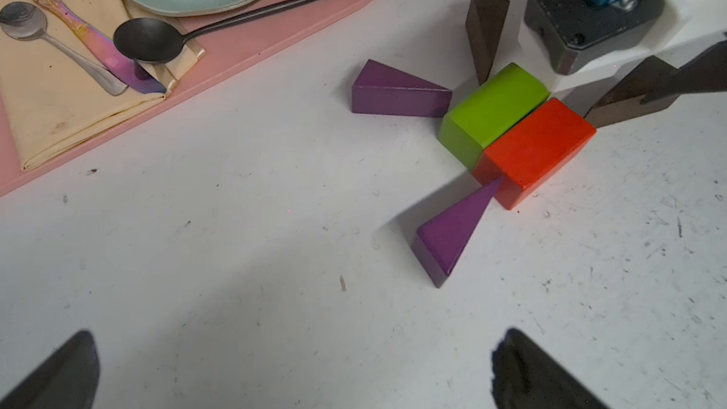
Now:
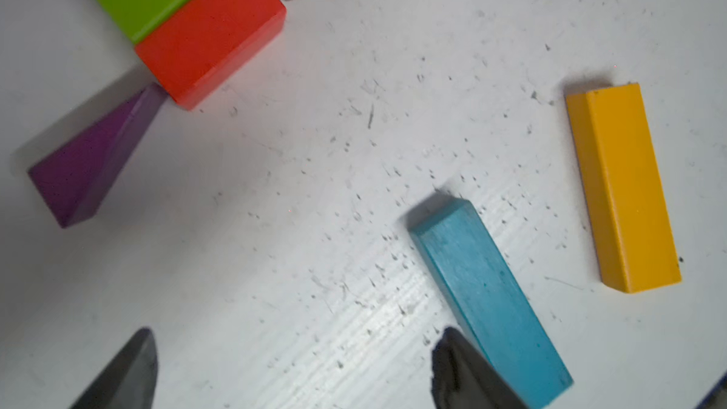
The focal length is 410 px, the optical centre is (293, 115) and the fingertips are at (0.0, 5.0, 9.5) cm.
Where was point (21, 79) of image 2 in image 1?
[378, 180]
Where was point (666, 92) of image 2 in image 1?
out of view
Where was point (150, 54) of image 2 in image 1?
[497, 155]
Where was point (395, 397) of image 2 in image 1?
out of view
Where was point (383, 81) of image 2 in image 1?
[681, 198]
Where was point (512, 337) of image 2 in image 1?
out of view
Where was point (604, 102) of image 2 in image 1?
out of view
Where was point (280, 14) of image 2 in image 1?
[591, 133]
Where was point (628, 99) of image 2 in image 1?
out of view
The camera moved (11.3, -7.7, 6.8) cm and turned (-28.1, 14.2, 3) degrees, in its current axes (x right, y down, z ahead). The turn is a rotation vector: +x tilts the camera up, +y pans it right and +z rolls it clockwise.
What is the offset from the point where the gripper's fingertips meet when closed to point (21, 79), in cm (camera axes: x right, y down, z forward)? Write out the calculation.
Same point in image 1: (378, 180)
Lens distortion: small
With the camera's turn undone = (378, 180) rotated by (28.1, -14.2, -3) degrees = (273, -29)
Shift in x = 273 - 21 = 252 px
Pixels from centre = 273 - 293 = -20 px
Depth = (focal length × move right - pixels from centre × move ahead) / shift = (410 × 11.3 - (-20) × 6.8) / 252 = (4633 - (-136)) / 252 = 4769 / 252 = 18.9 cm
Right of the camera ≈ -12.6 cm
Down from the camera ≈ -1.5 cm
Offset = (right, down, depth) - fingertips = (-12.6, -1.5, 18.9) - (0.0, 5.0, 9.5) = (-12.6, -6.5, 9.4) cm
Would closing now pinch that exact spot? no
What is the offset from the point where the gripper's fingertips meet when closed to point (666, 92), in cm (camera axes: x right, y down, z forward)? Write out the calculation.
Same point in image 1: out of view, so can't triangulate
Estimated depth ≈ 21.7 cm
Right of the camera = (x - centre x) × depth / focal length = (666 - 293) × 21.7 / 410 = 19.7 cm
Down from the camera = (y - centre y) × depth / focal length = (92 - 115) × 21.7 / 410 = -1.2 cm
Offset = (right, down, depth) - fingertips = (19.7, -1.2, 21.7) - (0.0, 5.0, 9.5) = (19.7, -6.2, 12.2) cm
Would closing now pinch that exact spot? no
